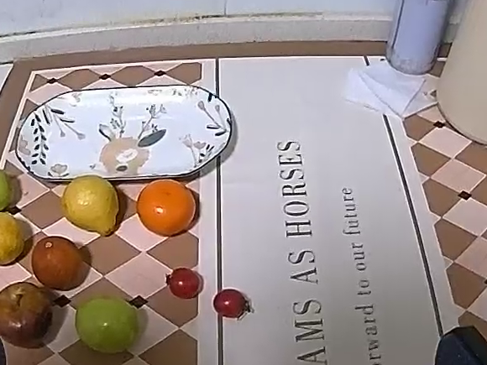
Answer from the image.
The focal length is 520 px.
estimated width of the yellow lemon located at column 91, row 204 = 67 mm
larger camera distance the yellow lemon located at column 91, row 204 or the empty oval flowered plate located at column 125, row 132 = the empty oval flowered plate
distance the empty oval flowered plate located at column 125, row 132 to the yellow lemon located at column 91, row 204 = 141 mm
